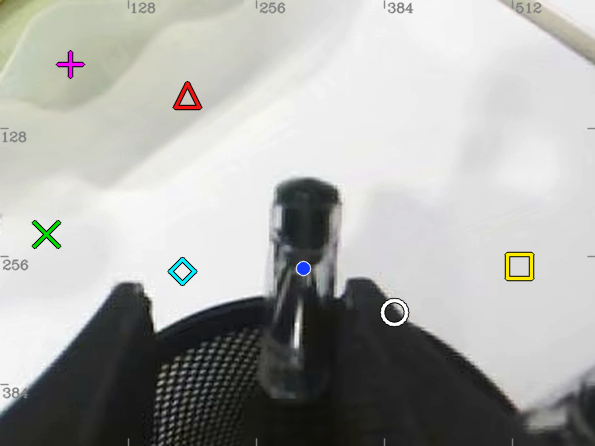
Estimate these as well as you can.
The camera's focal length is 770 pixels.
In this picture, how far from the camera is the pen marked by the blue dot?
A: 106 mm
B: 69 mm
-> A: 106 mm
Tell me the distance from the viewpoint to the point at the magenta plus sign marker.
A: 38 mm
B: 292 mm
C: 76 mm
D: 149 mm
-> B: 292 mm
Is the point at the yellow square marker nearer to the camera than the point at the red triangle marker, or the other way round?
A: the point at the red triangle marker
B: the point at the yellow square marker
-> B: the point at the yellow square marker
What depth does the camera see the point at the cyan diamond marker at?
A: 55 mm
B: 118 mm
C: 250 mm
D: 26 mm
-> C: 250 mm
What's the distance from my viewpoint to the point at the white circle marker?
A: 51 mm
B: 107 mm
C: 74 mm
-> B: 107 mm
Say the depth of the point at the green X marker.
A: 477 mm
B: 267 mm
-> B: 267 mm
